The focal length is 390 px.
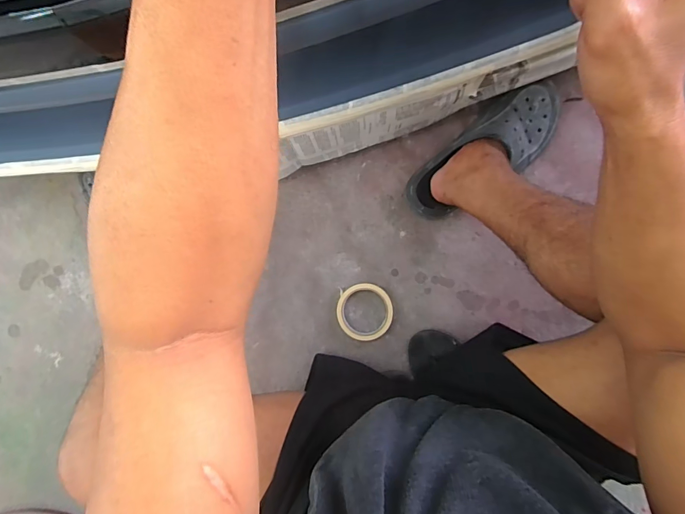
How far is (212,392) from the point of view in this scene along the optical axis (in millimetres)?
211

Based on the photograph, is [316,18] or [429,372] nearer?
[316,18]

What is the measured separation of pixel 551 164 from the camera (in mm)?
674

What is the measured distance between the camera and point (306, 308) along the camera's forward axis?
70.5cm

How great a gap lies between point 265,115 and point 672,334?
32.8 cm

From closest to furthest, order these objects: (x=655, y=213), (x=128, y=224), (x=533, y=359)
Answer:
1. (x=128, y=224)
2. (x=655, y=213)
3. (x=533, y=359)

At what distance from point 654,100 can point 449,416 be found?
12.53 inches

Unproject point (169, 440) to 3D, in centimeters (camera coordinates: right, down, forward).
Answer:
(-8.2, 8.7, 18.6)

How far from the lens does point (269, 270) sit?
0.72 metres

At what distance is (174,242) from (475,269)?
59.3 cm

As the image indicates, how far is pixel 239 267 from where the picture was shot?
21.8 cm

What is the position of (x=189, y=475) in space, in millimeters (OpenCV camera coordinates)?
(-71, 101, 183)

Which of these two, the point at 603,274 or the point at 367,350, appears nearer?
the point at 603,274

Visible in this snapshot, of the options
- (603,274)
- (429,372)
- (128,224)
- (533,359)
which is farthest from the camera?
(429,372)

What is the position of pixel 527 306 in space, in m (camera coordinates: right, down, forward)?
(0.318, 0.084, 0.671)

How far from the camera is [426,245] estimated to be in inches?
27.07

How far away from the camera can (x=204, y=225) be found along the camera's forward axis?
0.18 metres

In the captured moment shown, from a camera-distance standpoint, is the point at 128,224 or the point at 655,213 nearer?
the point at 128,224

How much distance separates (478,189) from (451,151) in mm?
92

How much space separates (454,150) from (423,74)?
168mm

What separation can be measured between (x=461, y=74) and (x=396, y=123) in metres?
0.12

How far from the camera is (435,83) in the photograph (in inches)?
19.54

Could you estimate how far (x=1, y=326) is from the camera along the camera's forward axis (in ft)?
2.49
